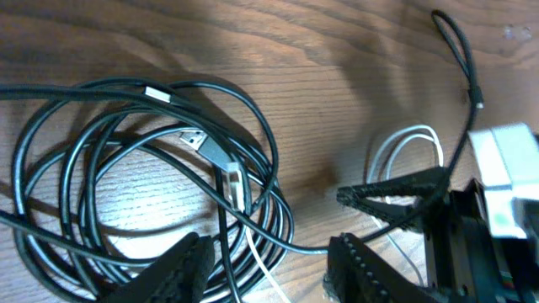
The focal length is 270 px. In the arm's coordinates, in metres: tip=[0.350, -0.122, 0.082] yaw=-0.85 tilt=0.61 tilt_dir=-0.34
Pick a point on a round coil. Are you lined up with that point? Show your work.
Round coil: pixel (50, 168)
Where the gripper would land if lowered straight down: (198, 188)
Error right in the image ≈ -0.070 m
Error up in the image ≈ 0.017 m
Image right, in the arm's axes = (cos(yaw), sin(yaw)) = (cos(-0.85), sin(-0.85)) = (0.660, -0.751)
Image up, in the arm's axes = (-sin(yaw), cos(yaw)) = (0.751, 0.660)
Move = error right × image right + error up × image up = -0.070 × (0.660, -0.751) + 0.017 × (0.751, 0.660) = (-0.033, 0.064) m
New position = tip + move = (0.350, -0.122) + (-0.033, 0.064) = (0.317, -0.058) m
Distance to move = √((-0.033)² + 0.064²) = 0.072 m
Lined up (within 0.02 m)? 0.072 ≥ 0.02, so no
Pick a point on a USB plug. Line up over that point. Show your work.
USB plug: pixel (193, 137)
Where the gripper would land if lowered straight down: (198, 188)
Error right in the image ≈ -0.001 m
Error up in the image ≈ 0.030 m
Image right, in the arm's axes = (cos(yaw), sin(yaw)) = (cos(-0.85), sin(-0.85)) = (0.660, -0.751)
Image up, in the arm's axes = (-sin(yaw), cos(yaw)) = (0.751, 0.660)
Move = error right × image right + error up × image up = -0.001 × (0.660, -0.751) + 0.030 × (0.751, 0.660) = (0.022, 0.021) m
New position = tip + move = (0.350, -0.122) + (0.022, 0.021) = (0.372, -0.101) m
Distance to move = √(0.022² + 0.021²) = 0.030 m
Already lined up (within 0.02 m)? 0.030 ≥ 0.02, so no
